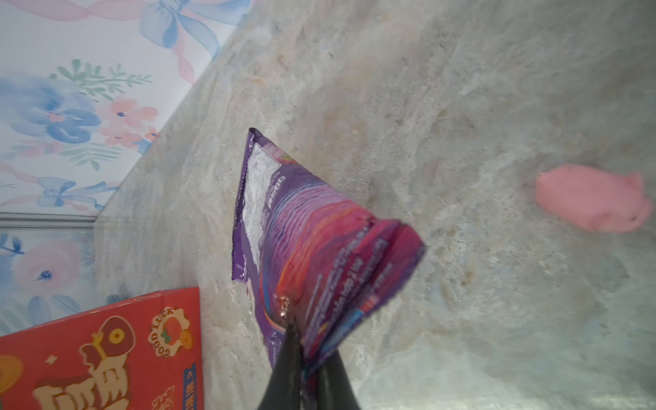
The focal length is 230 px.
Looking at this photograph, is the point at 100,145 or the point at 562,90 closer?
the point at 562,90

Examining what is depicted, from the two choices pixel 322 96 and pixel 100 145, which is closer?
pixel 322 96

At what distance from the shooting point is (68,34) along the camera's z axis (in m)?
0.331

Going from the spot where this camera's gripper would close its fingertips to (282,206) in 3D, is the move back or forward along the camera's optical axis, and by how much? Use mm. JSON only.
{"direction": "forward", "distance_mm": 19}

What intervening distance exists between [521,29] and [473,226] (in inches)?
5.53

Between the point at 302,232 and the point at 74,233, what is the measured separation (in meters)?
0.925

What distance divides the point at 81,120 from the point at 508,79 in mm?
653

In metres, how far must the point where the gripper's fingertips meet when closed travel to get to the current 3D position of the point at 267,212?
0.060

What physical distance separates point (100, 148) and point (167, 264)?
12.29 inches

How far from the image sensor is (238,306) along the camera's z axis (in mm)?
312

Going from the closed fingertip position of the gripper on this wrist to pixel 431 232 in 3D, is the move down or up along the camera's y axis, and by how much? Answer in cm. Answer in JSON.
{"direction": "up", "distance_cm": 2.9}

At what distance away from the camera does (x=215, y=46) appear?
16.05 inches

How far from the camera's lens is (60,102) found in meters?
0.404

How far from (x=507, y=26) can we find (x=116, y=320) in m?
0.453

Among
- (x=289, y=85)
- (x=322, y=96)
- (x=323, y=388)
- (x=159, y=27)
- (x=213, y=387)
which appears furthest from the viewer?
(x=159, y=27)

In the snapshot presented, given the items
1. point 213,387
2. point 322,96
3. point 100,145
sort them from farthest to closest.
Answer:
point 100,145, point 213,387, point 322,96

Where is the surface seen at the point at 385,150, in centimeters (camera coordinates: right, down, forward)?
(7.1, -4.9, 21.9)

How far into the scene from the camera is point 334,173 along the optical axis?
0.811 feet

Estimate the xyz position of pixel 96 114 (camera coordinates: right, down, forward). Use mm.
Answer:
(-413, -164, 445)

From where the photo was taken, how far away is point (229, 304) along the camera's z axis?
32.2cm

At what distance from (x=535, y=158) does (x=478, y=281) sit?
0.297 ft

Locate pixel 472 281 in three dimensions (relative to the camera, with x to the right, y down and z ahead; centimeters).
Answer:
(12.1, 5.4, 17.3)

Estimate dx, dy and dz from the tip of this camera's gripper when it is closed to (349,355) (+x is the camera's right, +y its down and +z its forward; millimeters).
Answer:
(37, 83, 125)

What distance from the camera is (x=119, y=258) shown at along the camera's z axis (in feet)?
1.801

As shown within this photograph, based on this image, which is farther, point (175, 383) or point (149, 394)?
point (175, 383)

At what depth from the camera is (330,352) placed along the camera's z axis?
0.241 feet

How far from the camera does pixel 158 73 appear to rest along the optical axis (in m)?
0.417
